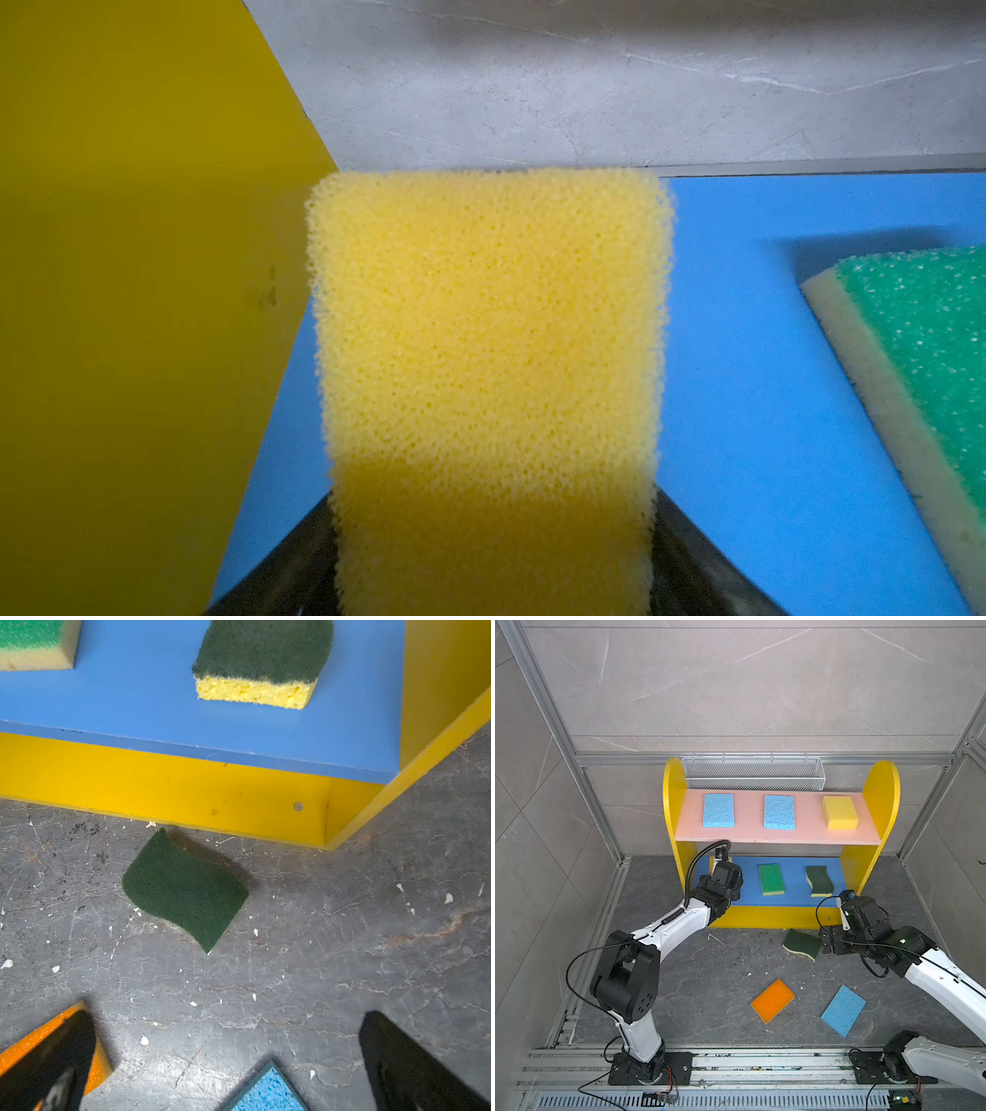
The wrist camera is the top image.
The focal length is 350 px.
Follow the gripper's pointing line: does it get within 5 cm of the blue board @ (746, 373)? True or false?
False.

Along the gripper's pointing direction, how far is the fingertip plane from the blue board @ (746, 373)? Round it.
4 cm.

